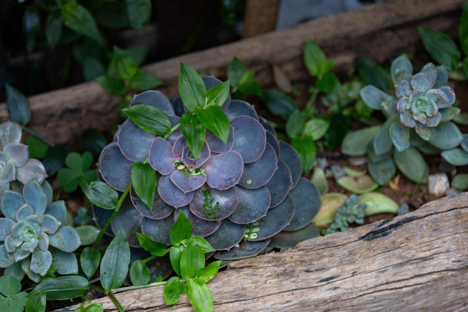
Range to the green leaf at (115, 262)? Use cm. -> About 43 cm from the camera.
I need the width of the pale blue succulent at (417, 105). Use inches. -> The pale blue succulent at (417, 105): about 3 in.
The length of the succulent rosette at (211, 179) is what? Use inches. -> Around 6 in, longest side.
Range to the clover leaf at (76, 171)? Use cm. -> 52 cm.
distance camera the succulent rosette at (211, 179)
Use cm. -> I'd say 43 cm.
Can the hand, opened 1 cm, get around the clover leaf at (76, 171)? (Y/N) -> N
